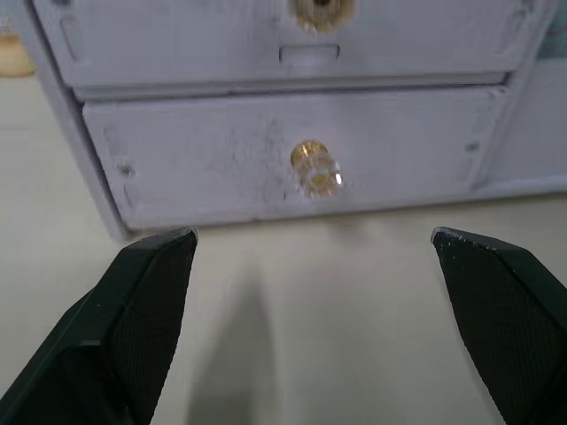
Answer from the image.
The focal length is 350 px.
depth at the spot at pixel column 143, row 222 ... 0.146 m
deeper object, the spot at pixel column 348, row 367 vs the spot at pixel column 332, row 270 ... The spot at pixel column 332, row 270
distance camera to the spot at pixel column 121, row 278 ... 0.066 m
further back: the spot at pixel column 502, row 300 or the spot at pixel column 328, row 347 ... The spot at pixel column 328, row 347
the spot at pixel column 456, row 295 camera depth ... 0.087 m
